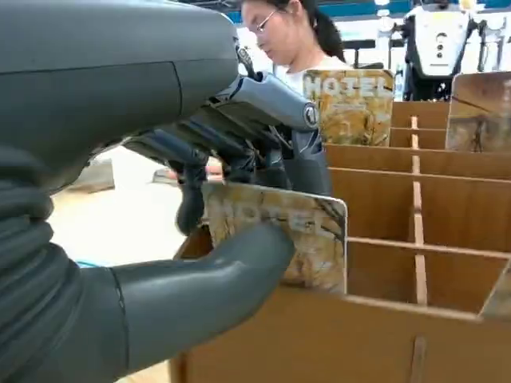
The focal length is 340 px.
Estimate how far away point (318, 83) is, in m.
0.19
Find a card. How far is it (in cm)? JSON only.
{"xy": [350, 93], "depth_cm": 18.6}
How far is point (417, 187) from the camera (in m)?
0.16
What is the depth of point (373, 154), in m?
0.19
